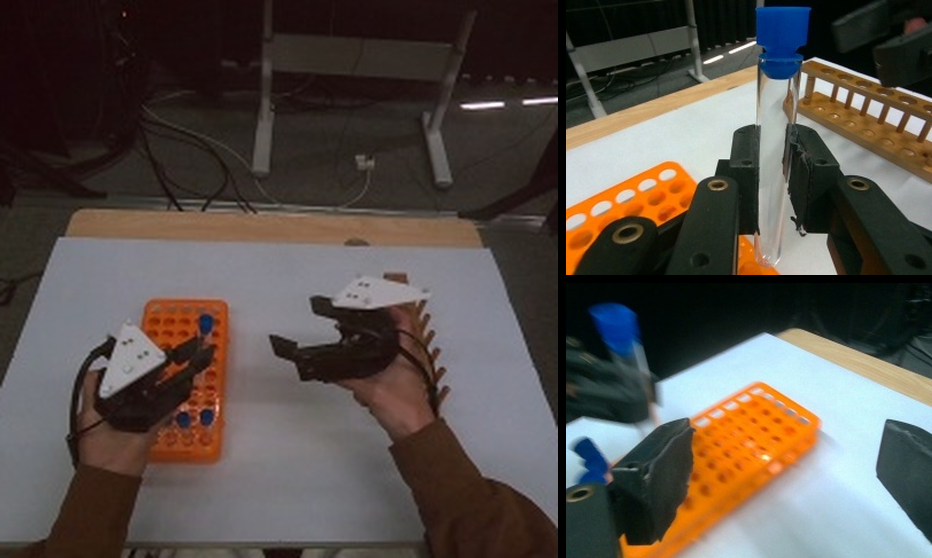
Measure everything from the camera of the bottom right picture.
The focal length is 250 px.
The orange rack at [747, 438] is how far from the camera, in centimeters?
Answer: Approx. 29.5 cm
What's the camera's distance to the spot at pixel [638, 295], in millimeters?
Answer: Approx. 890 mm
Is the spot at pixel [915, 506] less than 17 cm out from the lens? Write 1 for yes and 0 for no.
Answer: 1
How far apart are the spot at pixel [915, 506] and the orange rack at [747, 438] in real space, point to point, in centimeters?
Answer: Approx. 22.7 cm
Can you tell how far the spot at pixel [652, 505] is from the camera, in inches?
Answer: Approx. 2.6 in
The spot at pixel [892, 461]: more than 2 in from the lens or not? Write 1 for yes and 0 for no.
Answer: 1
